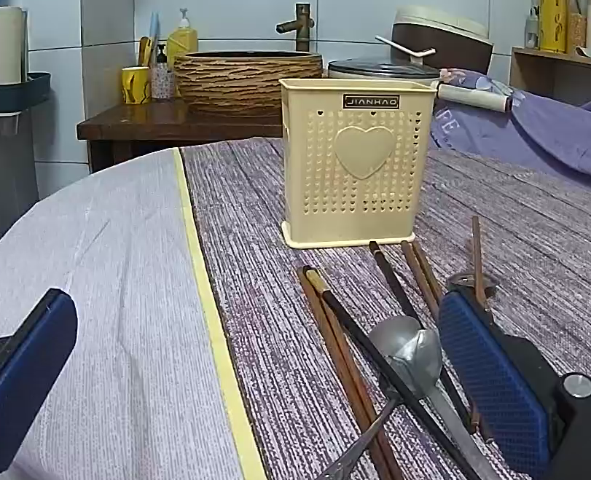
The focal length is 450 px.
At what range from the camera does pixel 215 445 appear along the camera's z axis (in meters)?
0.220

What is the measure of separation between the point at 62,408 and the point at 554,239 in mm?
488

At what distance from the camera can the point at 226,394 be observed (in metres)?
0.257

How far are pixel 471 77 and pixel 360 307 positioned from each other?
856mm

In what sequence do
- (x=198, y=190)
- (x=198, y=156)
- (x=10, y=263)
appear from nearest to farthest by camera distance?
(x=10, y=263)
(x=198, y=190)
(x=198, y=156)

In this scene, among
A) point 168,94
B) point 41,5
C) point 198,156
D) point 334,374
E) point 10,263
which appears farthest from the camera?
point 168,94

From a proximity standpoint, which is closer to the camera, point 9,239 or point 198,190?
point 9,239

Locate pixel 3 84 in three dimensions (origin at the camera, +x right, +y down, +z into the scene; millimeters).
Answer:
(-603, -299, 742)

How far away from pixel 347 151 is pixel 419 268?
0.409 ft

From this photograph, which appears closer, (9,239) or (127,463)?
(127,463)

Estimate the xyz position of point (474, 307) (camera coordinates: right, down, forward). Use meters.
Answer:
(0.044, 0.018, 0.104)

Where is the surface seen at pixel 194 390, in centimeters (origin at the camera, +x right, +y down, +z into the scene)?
(-5.9, 9.3, 25.8)

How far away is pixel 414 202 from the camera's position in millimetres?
436

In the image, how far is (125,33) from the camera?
1182 millimetres

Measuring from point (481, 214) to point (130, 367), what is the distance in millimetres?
429

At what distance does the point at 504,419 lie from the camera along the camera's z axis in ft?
0.263

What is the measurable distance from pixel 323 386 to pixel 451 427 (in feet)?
0.271

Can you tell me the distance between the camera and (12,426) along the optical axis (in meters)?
0.071

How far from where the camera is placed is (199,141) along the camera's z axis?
38.86 inches

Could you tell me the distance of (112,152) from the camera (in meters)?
1.070

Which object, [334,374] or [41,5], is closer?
[334,374]

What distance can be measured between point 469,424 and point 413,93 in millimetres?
281

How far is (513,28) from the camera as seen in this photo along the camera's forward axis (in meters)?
1.298
